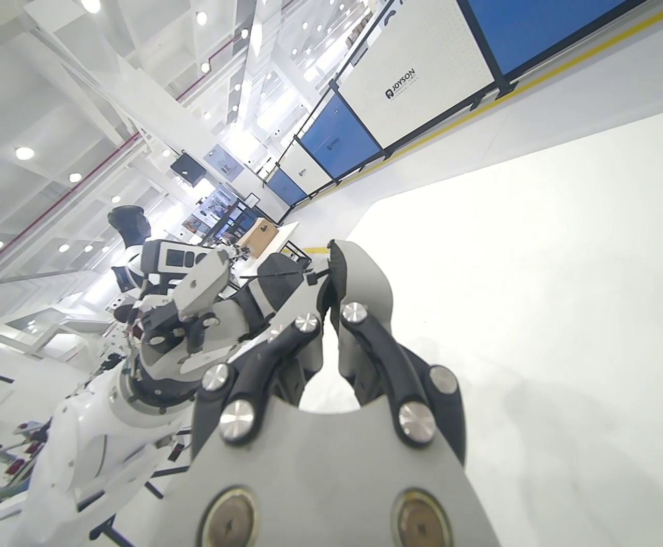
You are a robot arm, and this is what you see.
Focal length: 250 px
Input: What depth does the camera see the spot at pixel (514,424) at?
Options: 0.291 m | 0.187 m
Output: 0.187 m
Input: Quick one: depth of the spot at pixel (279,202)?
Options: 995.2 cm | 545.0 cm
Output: 545.0 cm
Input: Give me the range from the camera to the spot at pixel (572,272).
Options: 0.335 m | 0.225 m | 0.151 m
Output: 0.225 m
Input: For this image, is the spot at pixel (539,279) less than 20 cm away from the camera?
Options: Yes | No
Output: No
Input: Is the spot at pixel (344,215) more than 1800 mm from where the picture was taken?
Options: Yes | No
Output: Yes
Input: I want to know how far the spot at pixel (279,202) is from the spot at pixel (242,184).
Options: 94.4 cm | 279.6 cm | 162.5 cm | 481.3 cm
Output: 94.4 cm
